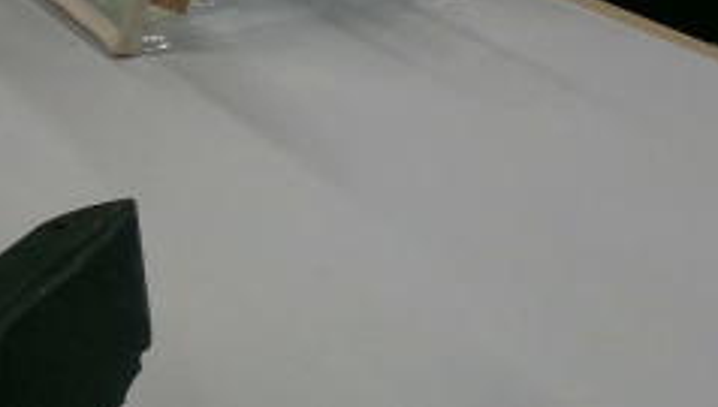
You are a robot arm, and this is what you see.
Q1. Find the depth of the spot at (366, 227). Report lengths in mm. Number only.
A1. 238

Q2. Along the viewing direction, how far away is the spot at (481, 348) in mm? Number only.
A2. 198

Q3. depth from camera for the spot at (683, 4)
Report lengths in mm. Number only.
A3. 1640

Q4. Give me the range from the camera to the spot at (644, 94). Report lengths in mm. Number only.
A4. 360

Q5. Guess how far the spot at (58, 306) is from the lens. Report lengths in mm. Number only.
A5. 69

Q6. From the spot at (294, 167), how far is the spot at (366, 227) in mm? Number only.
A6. 44

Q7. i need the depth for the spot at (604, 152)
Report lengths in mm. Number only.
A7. 302

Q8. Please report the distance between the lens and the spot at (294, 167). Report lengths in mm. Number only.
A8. 263

